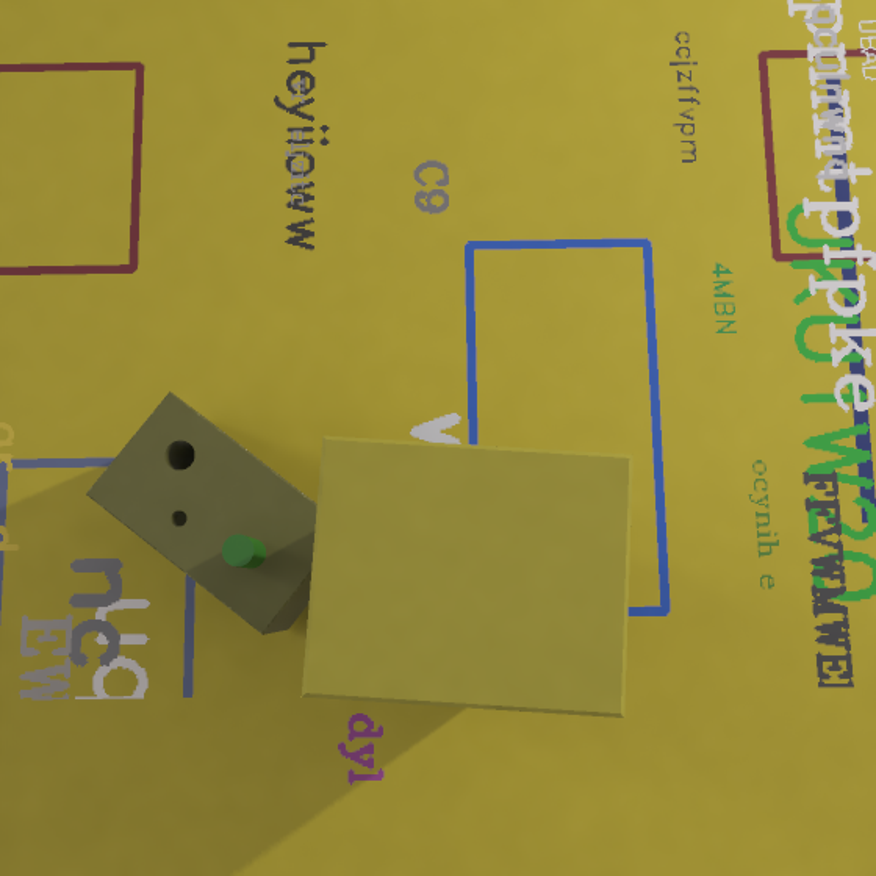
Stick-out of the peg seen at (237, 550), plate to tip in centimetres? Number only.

1.9

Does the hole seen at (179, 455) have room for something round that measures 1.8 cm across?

no

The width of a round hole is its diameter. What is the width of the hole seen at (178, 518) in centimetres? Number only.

0.5

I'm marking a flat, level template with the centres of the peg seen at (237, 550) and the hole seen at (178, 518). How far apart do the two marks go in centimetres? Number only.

2.4

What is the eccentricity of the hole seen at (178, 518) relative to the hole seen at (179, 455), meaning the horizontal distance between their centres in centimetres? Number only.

1.9

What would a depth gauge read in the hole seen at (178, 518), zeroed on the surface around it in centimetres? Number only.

0.6

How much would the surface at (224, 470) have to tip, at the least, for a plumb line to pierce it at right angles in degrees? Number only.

0

